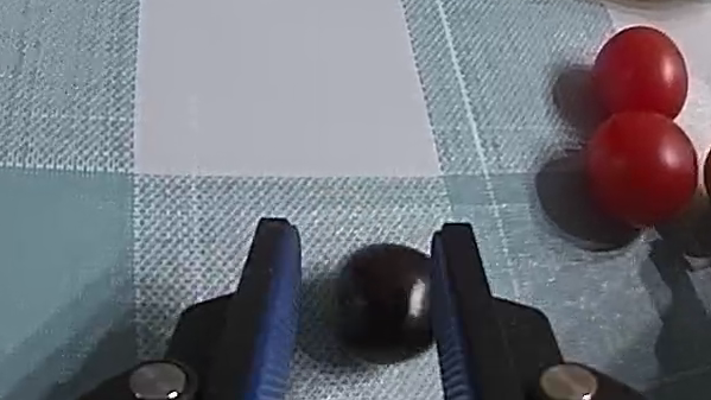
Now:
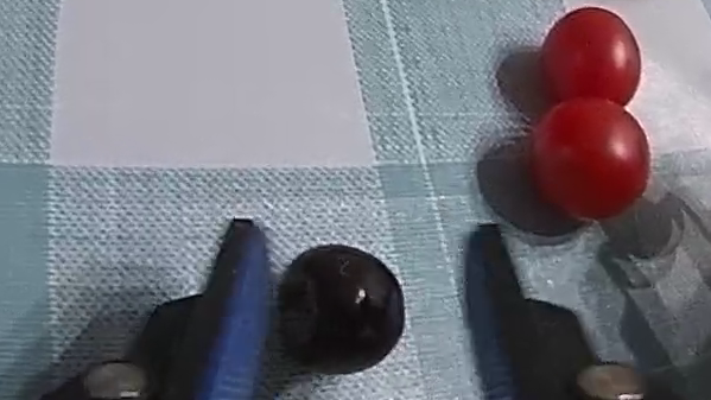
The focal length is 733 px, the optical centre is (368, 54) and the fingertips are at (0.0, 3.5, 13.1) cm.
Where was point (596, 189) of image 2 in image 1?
[648, 197]
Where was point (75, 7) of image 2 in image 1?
[154, 25]
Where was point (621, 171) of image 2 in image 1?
[671, 179]
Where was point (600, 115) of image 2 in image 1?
[650, 127]
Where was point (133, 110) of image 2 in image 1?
[213, 123]
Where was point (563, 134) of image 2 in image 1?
[615, 146]
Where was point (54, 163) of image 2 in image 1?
[138, 171]
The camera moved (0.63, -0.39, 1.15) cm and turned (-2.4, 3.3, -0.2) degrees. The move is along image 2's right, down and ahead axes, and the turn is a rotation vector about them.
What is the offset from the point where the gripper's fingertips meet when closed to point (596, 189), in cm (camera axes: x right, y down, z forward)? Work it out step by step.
Match in image 1: (648, 197)
Lens distortion: too large to triangulate
Estimated depth ≈ 17.4 cm
Right of the camera ≈ 5.7 cm
Down from the camera ≈ 3.4 cm
Offset = (right, down, depth) − fingertips = (5.7, 3.4, 17.4) − (0.0, 3.5, 13.1) = (5.7, -0.1, 4.3) cm
Between the fingers? no
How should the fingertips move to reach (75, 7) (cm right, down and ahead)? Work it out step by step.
Match in image 1: (154, 25)
Lens distortion: too large to triangulate
Estimated depth ≈ 17.7 cm
Right of the camera ≈ -7.5 cm
Down from the camera ≈ -1.2 cm
Offset = (right, down, depth) − fingertips = (-7.5, -1.2, 17.7) − (0.0, 3.5, 13.1) = (-7.5, -4.7, 4.6) cm
Between the fingers? no
